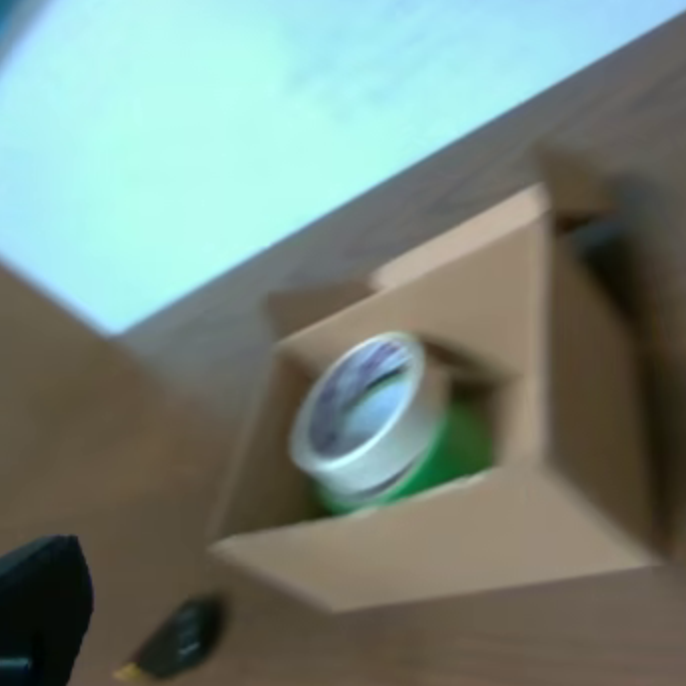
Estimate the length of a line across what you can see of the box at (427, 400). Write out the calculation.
Physical size ≈ 21.2 cm
Endpoints: (247, 427), (635, 371)
Apparent size = sqrt((635 - 247)^2 + (427 - 371)^2) = 392 px
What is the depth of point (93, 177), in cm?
83.9
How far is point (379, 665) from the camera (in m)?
0.34
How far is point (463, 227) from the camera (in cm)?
47.5
